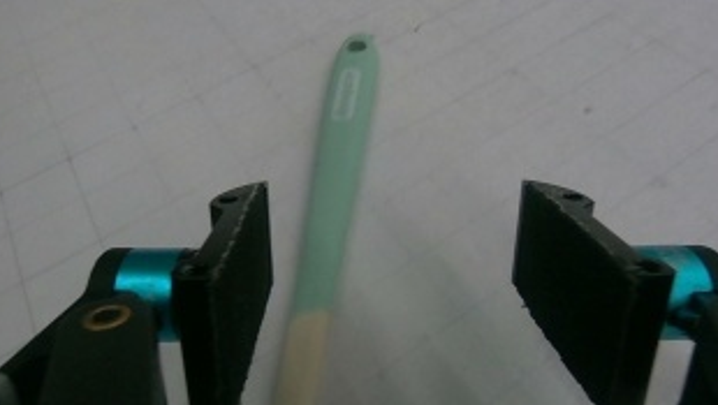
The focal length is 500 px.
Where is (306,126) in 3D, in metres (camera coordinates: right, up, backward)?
(-0.018, 0.026, -0.168)

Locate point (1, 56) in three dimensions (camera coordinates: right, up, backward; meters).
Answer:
(-0.150, 0.061, -0.204)

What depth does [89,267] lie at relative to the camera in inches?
5.66

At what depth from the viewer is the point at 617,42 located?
17.7cm

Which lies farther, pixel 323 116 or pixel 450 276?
pixel 323 116

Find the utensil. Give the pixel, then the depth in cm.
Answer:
(339, 167), 14.9 cm

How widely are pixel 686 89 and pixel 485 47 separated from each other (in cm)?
6.5

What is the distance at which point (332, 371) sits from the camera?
0.122 m

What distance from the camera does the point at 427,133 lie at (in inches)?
6.35

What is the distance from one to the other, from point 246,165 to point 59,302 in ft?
0.218

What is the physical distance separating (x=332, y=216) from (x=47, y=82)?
0.136 m

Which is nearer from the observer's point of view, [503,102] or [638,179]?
[638,179]

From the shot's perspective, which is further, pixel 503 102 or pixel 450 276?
pixel 503 102

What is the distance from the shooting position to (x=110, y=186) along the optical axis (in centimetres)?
16.0

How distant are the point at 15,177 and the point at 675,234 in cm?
20.3

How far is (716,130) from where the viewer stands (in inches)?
5.97

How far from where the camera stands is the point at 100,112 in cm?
17.9

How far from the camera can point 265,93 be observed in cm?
17.7
